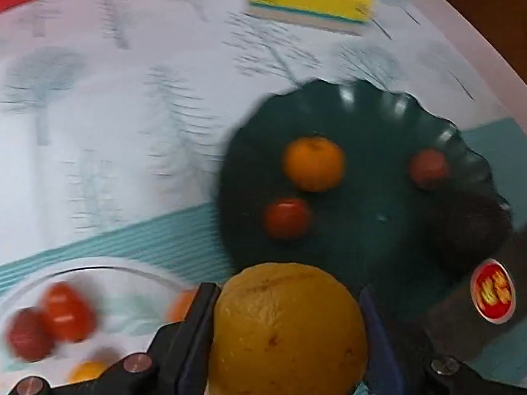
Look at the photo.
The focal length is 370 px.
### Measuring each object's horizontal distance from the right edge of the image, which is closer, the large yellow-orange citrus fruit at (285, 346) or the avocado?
The avocado.

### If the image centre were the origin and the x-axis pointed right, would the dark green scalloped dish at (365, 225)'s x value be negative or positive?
Positive.

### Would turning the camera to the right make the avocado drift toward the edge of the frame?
No.

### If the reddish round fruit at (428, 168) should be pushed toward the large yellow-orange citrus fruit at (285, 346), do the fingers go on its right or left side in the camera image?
Right.

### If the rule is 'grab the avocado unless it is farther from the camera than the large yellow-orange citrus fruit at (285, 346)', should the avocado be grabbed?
No.

